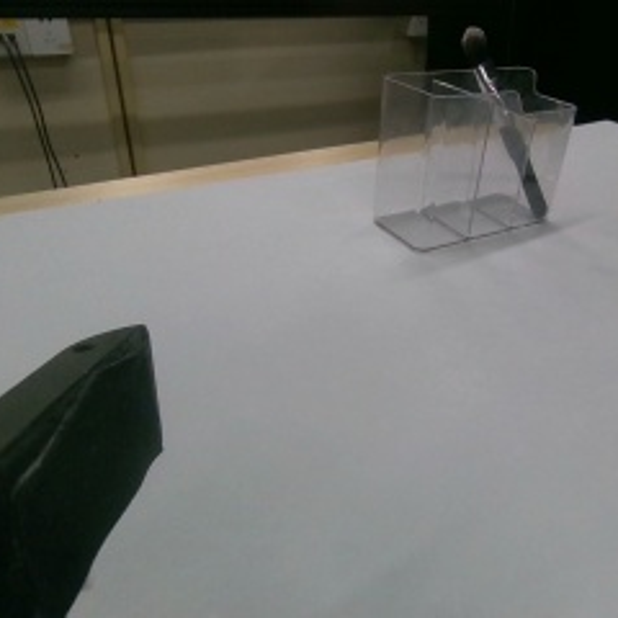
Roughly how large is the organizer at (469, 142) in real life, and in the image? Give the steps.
Physical span ≈ 13.1 cm
Opposite edges: (379, 158), (562, 158)
Span in pixels = 562 − 379 = 183 px
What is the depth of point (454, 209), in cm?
36.6
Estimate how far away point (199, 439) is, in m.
0.22
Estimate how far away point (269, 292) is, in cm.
31.7
